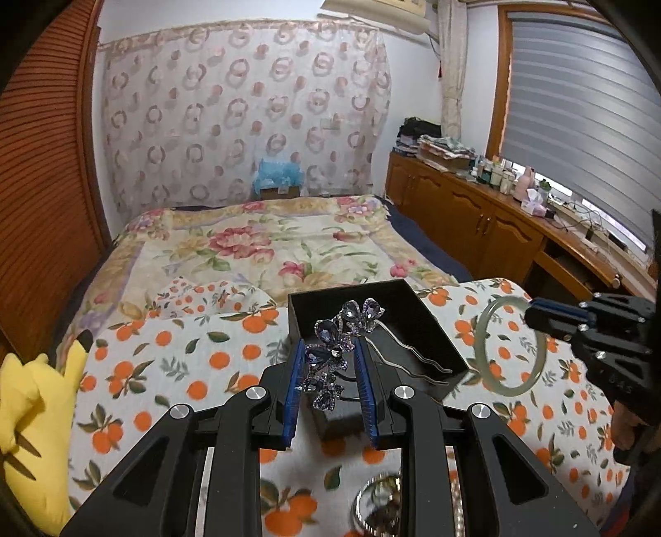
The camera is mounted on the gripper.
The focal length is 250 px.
How far do you reckon the spot at (479, 88) is from the spot at (250, 433)?
(A) 5.01 m (B) 2.33 m
B

nearer the camera? the spot at (219, 182) or the spot at (243, 418)
(A) the spot at (243, 418) (B) the spot at (219, 182)
A

Work out which of the spot at (222, 197) and the spot at (325, 372) is closer to the camera.
(A) the spot at (222, 197) (B) the spot at (325, 372)
B

What depth does the camera see the spot at (250, 433) at?
(A) 0.02 m (B) 0.06 m (C) 0.01 m (D) 0.04 m
B

does the camera sit more than 2.9 m from the spot at (334, 98)
(A) No (B) Yes
A

Where along the depth axis is the spot at (479, 88), counting from the camera?
(A) 0.80 m (B) 0.49 m (C) 1.30 m (D) 0.30 m
C

